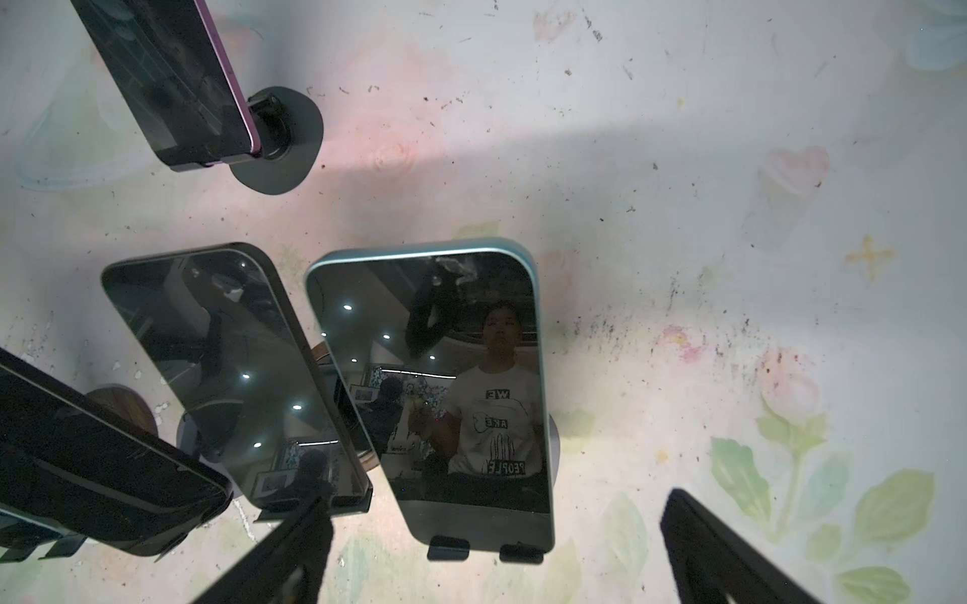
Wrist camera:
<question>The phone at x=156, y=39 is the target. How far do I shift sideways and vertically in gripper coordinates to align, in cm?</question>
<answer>It's 18.7cm left and 13.2cm up in the gripper's frame.</answer>
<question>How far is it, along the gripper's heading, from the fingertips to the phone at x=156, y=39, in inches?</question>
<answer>Close to 7.1in.</answer>
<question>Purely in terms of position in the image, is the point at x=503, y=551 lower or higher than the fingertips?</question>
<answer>In the image, the point at x=503, y=551 appears lower than the fingertips.</answer>
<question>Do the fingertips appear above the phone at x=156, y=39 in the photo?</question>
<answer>No.</answer>
